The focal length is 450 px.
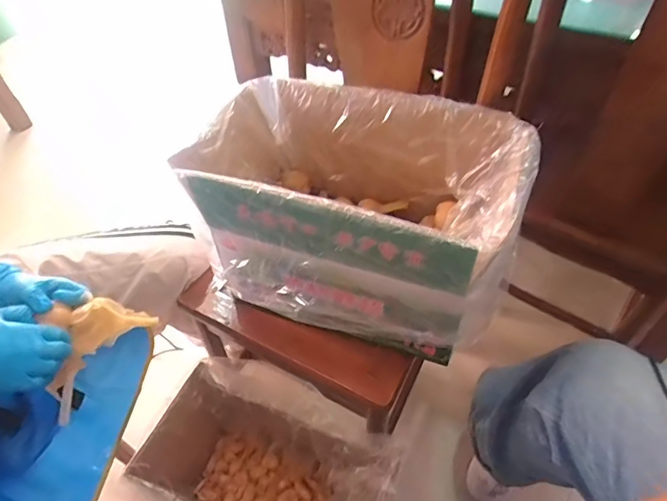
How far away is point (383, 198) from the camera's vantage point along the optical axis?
2.426 feet

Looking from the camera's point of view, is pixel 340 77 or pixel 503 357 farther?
pixel 503 357

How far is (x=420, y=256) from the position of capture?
0.503m

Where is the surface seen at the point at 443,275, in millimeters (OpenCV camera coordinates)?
(125, 28, 509)

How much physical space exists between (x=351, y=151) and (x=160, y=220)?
0.355 m

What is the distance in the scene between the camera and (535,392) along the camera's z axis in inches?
24.47

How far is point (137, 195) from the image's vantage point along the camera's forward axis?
0.850m

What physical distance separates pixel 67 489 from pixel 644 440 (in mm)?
744

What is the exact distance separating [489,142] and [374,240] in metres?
0.229

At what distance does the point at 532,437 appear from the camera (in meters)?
0.637

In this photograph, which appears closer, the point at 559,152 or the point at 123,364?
the point at 123,364

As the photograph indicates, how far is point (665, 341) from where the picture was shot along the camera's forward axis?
36.53 inches

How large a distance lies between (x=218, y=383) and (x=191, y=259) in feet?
0.769

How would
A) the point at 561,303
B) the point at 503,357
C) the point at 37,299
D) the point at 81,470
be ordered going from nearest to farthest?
the point at 37,299 < the point at 81,470 < the point at 503,357 < the point at 561,303

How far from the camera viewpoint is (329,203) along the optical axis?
50.1 cm

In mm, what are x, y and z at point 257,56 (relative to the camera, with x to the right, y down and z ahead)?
(-159, -403, 934)

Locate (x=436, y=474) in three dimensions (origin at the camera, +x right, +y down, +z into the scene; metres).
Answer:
(0.209, 0.451, 0.906)

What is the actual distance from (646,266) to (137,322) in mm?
801

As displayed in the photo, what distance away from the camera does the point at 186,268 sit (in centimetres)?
73.7

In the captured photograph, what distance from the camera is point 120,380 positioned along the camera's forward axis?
71.2 centimetres

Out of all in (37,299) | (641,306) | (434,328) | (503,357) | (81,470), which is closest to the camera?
(37,299)

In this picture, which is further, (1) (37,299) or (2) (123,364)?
(2) (123,364)

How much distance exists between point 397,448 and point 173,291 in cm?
43.4
